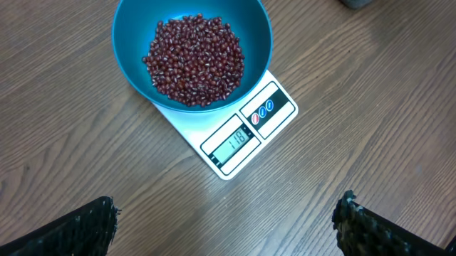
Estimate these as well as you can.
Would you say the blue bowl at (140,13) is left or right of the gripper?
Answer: Left.
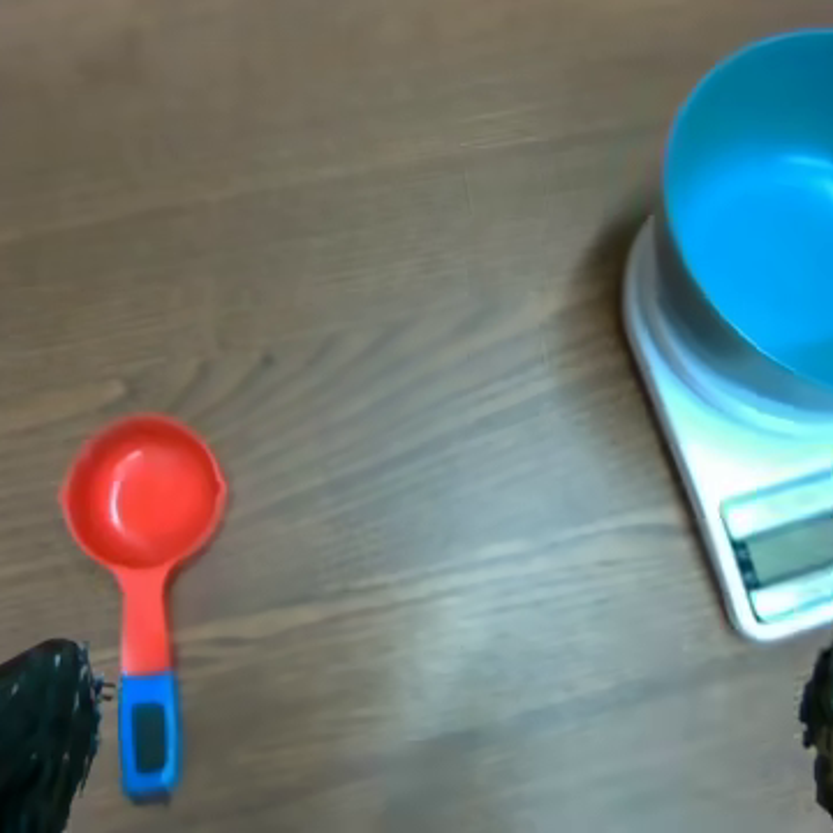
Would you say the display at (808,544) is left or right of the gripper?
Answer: Right.
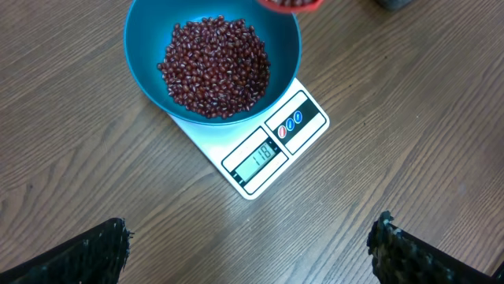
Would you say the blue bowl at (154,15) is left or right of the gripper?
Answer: Left.
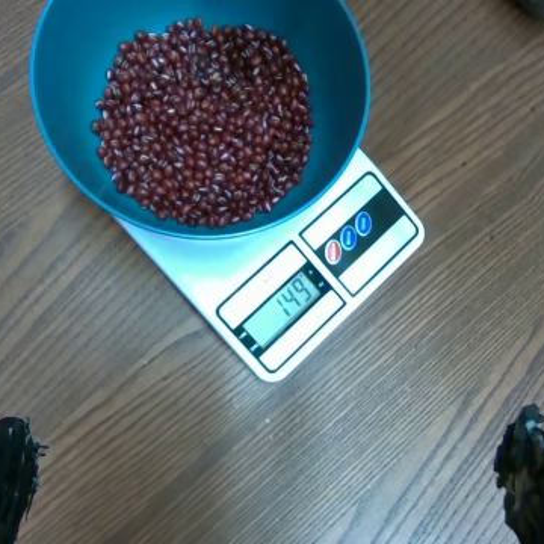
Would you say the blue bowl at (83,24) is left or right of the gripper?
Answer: Left.
